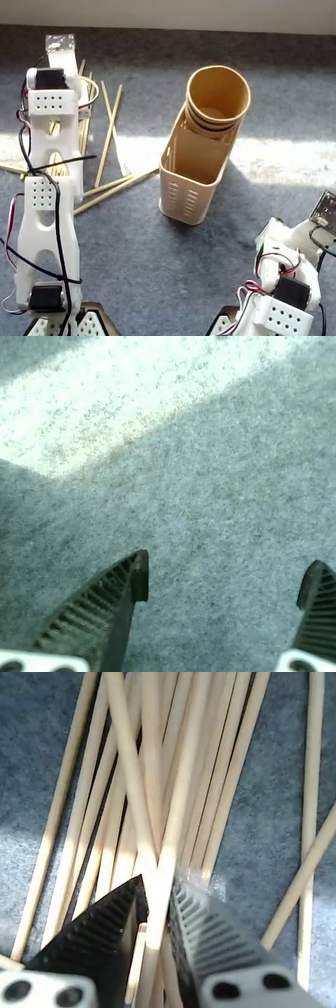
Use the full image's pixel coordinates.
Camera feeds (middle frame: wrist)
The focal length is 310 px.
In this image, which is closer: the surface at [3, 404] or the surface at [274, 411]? the surface at [274, 411]
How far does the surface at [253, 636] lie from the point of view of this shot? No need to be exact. around 0.13m
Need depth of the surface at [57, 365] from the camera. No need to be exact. around 0.20m
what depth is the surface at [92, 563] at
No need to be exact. around 0.16m
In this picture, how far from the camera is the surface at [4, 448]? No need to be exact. around 0.19m
